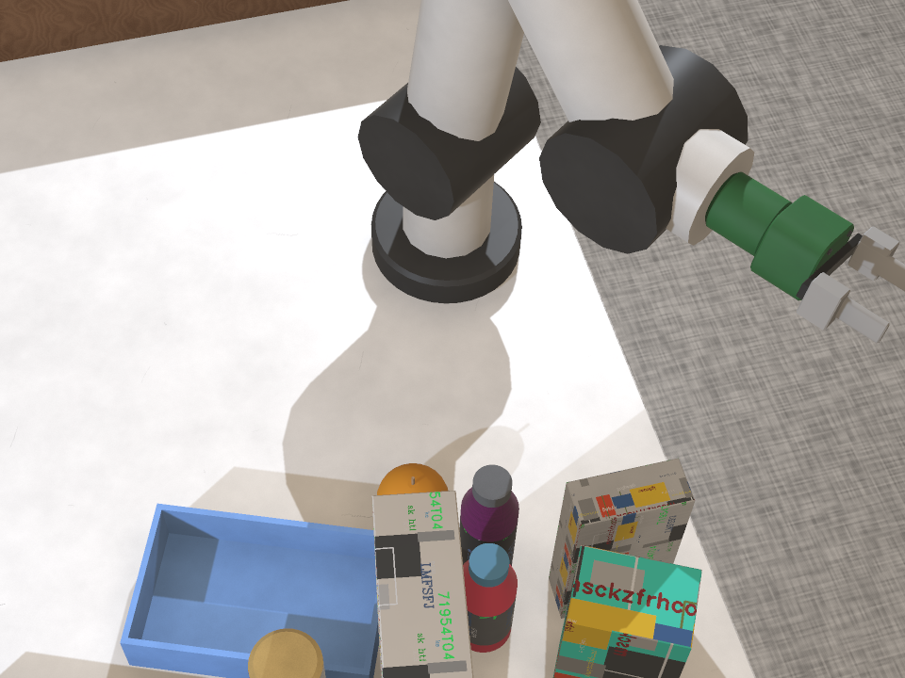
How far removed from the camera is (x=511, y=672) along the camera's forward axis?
1177mm

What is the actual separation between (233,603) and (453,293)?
1.148 feet

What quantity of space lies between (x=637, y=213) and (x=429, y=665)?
366mm

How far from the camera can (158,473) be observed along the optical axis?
1268 millimetres

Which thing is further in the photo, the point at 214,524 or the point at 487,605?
the point at 214,524

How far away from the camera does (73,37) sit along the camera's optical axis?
1.53m

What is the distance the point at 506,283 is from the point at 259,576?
0.37 metres

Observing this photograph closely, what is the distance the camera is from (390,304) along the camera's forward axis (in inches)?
54.00

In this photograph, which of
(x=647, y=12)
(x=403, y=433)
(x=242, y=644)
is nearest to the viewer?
(x=242, y=644)

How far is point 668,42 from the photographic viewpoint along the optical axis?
2.40 meters

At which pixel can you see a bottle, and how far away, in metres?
(489, 597), 1.108 metres

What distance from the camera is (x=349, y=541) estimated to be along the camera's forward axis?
1.20 m

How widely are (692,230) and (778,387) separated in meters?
1.02

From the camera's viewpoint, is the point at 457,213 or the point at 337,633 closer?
the point at 337,633

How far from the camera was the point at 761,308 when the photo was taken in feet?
6.94

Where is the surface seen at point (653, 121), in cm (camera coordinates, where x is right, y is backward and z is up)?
(14.3, -105.2, 15.6)

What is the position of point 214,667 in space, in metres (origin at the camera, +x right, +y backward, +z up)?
(-0.186, -1.152, -0.257)

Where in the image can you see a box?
[621,519]

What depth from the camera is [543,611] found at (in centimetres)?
120.6
